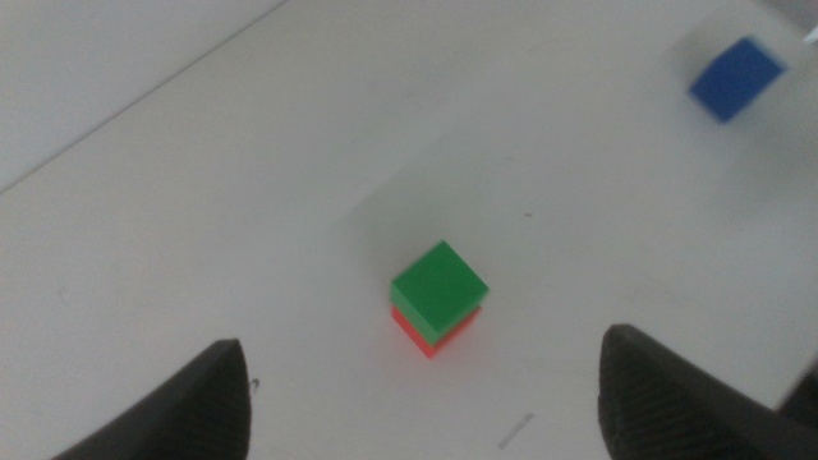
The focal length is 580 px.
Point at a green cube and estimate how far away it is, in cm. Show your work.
Pixel: (439, 289)
Endpoints: (413, 264), (462, 320)
Apparent size = sqrt((462 - 413)^2 + (320 - 264)^2) = 74 px
Actual size: about 4.9 cm
Depth = focal length * actual size / apparent size = 580 * 4.9 / 74 = 38.4 cm
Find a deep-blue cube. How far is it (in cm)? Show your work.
Pixel: (739, 74)
Endpoints: (716, 58), (754, 97)
Apparent size = sqrt((754 - 716)^2 + (97 - 58)^2) = 54 px
Actual size: about 4.9 cm
Depth = focal length * actual size / apparent size = 580 * 4.9 / 54 = 52.6 cm
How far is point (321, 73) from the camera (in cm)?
59.9
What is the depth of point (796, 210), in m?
0.534
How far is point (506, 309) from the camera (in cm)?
49.6
